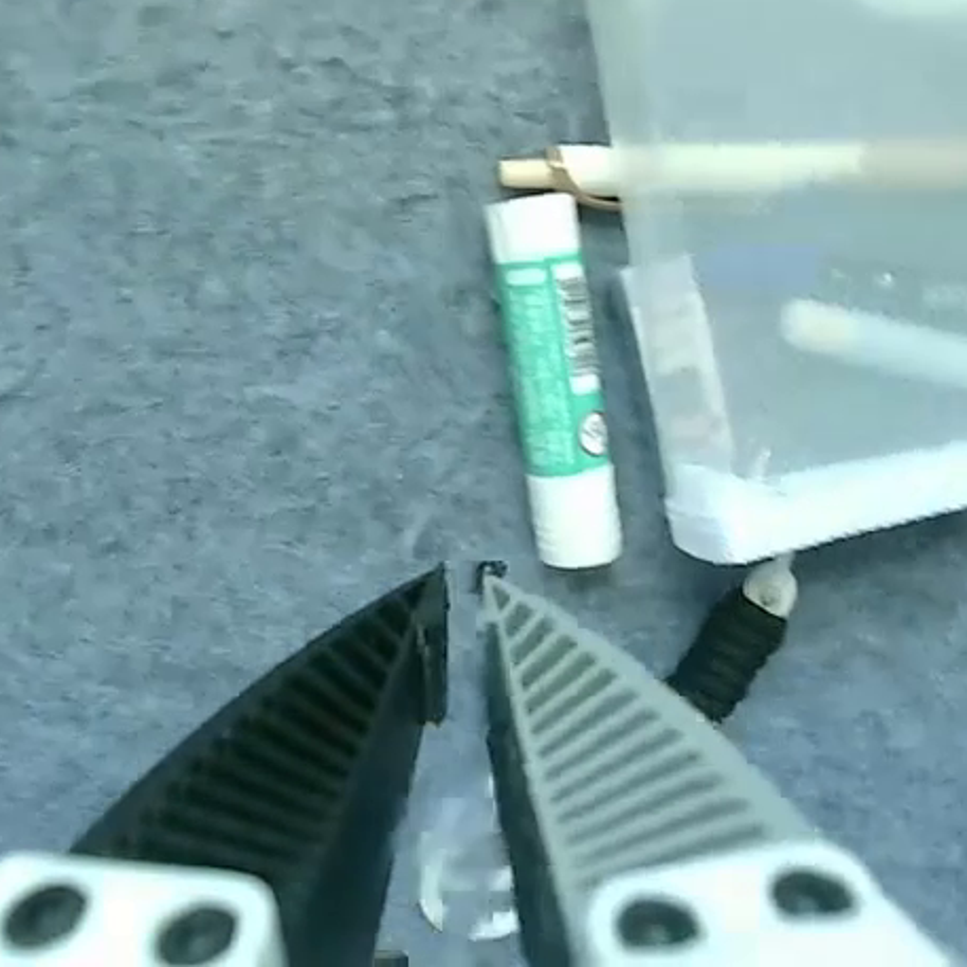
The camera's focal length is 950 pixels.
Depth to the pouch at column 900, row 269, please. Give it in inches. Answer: 8.8 inches
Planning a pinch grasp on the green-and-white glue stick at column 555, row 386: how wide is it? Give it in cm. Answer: 1.9 centimeters
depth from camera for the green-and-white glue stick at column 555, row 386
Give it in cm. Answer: 20.9 centimeters
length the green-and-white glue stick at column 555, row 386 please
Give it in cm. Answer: 8.3 centimeters
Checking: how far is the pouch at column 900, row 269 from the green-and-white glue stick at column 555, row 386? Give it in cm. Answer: 8.7 centimeters
